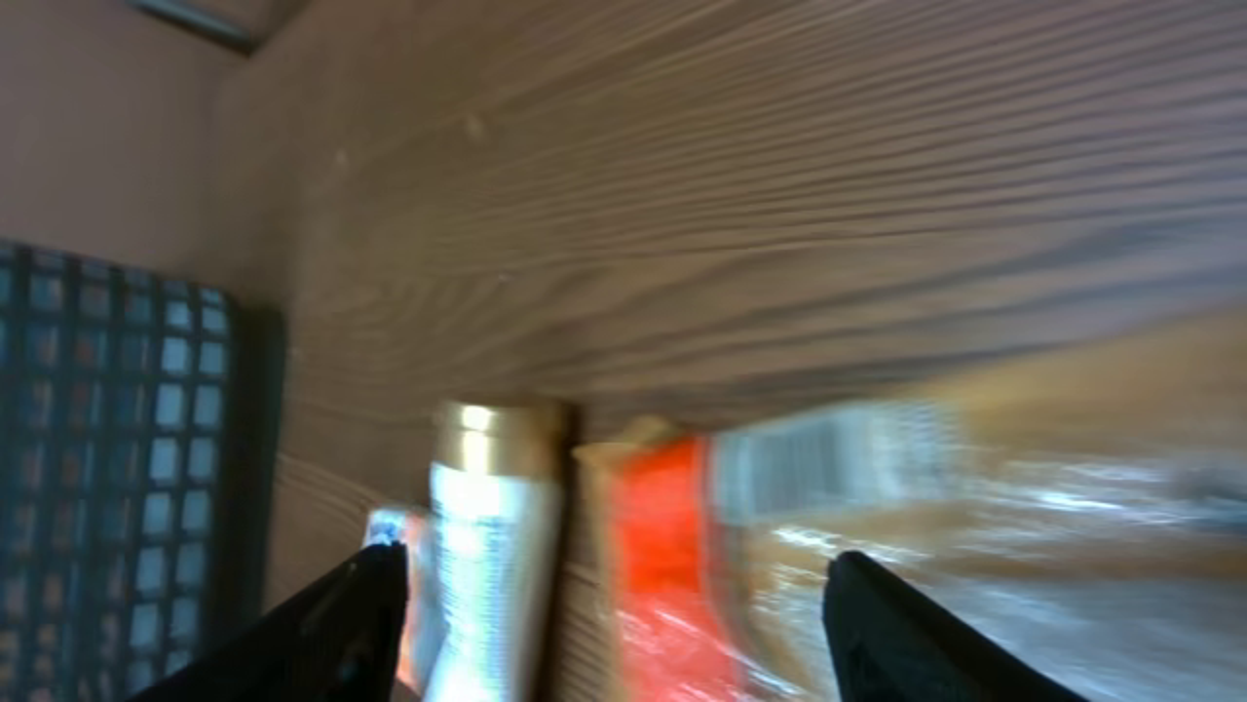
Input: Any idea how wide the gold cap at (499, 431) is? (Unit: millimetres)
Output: Probably around 30 millimetres.
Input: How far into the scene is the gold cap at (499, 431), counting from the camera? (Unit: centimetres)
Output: It's 23.8 centimetres away.
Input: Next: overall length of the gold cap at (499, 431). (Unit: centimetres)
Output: 4.8 centimetres or so.
